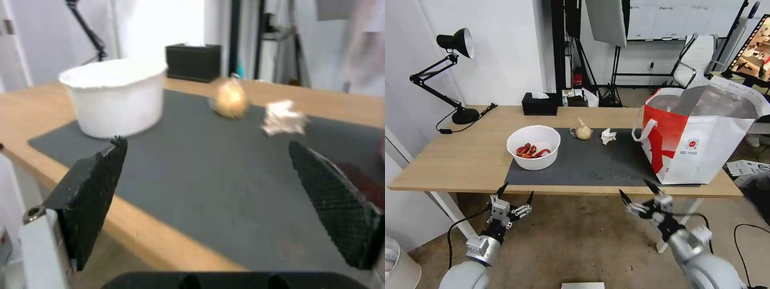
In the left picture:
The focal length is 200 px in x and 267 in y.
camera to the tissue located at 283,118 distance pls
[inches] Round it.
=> 16
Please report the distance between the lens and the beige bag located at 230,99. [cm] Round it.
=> 46
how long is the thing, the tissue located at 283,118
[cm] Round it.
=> 9
